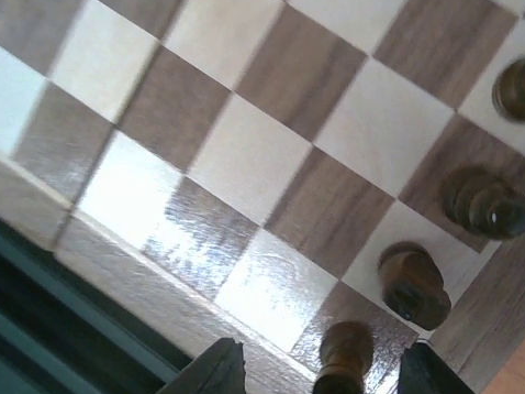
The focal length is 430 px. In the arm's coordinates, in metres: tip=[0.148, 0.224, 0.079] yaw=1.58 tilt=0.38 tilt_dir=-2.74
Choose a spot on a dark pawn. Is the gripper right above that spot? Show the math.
Dark pawn: pixel (414, 293)
Spot straight below the gripper: (346, 308)
Offset right in the image: about 0.019 m
Offset up in the image: about 0.017 m
Image right, in the arm's axes = (cos(yaw), sin(yaw)) = (cos(1.58), sin(1.58)) = (-0.009, 1.000)
Image up, in the arm's axes = (-sin(yaw), cos(yaw)) = (-1.000, -0.009)
Move = offset right * image right + offset up * image up = 0.019 * (-0.009, 1.000) + 0.017 * (-1.000, -0.009) = (-0.017, 0.019) m
New position = tip + move = (0.148, 0.224) + (-0.017, 0.019) = (0.131, 0.243) m
Distance to move = sqrt((-0.017)^2 + 0.019^2) = 0.025 m
Lined up (within 0.02 m)? 0.025 >= 0.02, so no
